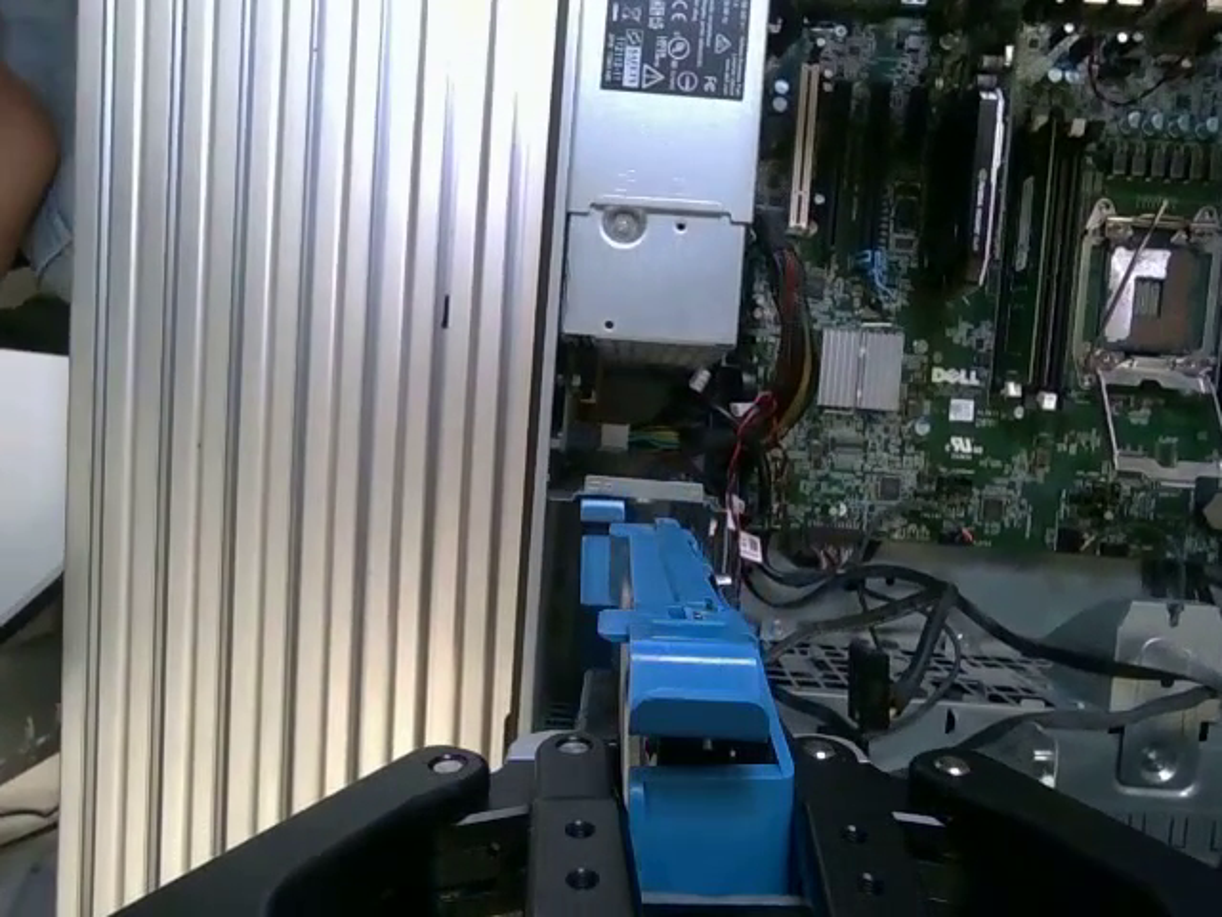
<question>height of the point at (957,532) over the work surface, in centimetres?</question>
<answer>roughly 2.8 cm</answer>
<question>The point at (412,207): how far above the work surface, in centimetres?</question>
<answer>roughly 0.0 cm</answer>
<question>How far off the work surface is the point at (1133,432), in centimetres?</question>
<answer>roughly 2.8 cm</answer>
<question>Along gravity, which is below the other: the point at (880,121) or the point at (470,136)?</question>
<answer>the point at (470,136)</answer>
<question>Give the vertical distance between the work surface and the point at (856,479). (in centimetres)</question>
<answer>roughly 2.8 cm</answer>
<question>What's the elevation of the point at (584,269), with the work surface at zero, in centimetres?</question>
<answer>roughly 17.9 cm</answer>
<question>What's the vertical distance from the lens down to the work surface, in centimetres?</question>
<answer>roughly 45.5 cm</answer>
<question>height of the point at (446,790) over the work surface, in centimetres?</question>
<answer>roughly 35.7 cm</answer>
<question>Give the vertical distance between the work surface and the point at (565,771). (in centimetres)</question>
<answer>roughly 35.3 cm</answer>
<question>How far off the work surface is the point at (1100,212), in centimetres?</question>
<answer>roughly 3.4 cm</answer>
